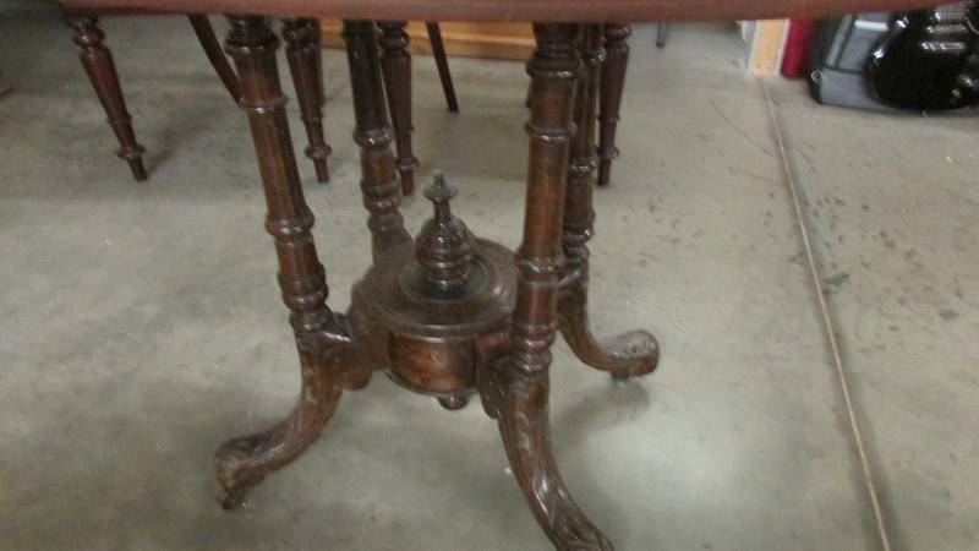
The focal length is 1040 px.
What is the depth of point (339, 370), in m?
1.509
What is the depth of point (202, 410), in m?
1.760
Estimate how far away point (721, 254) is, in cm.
215.3
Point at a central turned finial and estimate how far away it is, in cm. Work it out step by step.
Position in the image: (444, 241)
Edges: (437, 170), (448, 292)
Span in the image = sqrt((448 - 437)^2 + (292 - 170)^2) = 122 px
Physical span ≈ 17.0 cm
Depth = focal length * physical span / span in the image = 1040 * 17.0 / 122 = 144.9 cm
